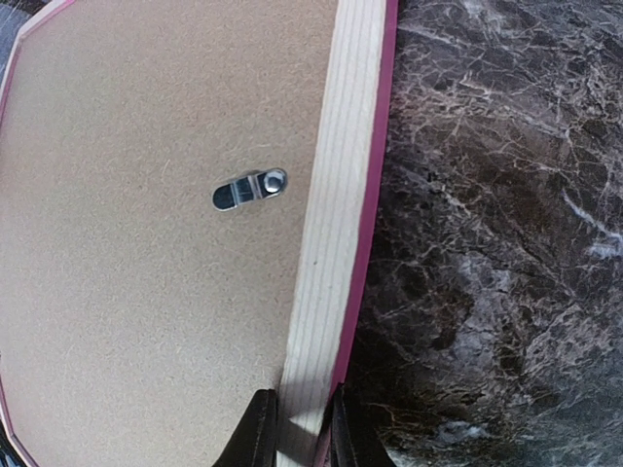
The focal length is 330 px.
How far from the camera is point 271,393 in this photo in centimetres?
8.6

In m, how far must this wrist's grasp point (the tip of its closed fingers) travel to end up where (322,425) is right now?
0.011

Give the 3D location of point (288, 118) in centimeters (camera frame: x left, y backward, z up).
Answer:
(0.4, -10.0, 3.6)

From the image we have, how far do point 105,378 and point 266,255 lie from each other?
11.6 cm

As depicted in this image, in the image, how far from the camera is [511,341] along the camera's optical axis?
0.082 metres

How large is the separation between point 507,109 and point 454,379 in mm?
83

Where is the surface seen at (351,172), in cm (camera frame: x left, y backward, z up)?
(-1.2, -8.3, 1.5)

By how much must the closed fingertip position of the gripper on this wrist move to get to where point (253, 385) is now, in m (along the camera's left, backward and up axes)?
(0.017, -0.011, 0.000)

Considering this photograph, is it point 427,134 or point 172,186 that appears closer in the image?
point 427,134

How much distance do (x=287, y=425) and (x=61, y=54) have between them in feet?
0.790

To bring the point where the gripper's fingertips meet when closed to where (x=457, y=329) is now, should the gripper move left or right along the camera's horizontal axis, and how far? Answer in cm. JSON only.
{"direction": "right", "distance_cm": 4.5}

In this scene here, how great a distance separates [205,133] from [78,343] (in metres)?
0.132

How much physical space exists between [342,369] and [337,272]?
0.029m

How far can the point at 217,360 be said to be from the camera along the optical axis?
0.110 meters

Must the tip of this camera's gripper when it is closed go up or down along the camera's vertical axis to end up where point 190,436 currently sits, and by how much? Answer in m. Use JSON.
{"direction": "down", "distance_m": 0.034}

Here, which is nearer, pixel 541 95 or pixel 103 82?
pixel 541 95

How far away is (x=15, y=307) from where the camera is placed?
0.590 feet

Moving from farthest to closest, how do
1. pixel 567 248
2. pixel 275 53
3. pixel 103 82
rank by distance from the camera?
pixel 103 82 > pixel 275 53 > pixel 567 248

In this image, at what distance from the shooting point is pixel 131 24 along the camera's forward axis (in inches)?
5.16

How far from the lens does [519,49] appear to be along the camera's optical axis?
7.8 centimetres

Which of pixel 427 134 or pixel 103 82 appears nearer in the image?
pixel 427 134

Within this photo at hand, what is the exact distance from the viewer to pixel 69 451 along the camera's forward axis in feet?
0.541

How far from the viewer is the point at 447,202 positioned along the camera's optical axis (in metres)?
0.090

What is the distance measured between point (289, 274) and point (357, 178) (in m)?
0.035

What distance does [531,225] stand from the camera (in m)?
0.080

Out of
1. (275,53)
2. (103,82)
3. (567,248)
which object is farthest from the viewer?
(103,82)

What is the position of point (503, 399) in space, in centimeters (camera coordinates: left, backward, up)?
(-6.2, -8.1, -5.1)
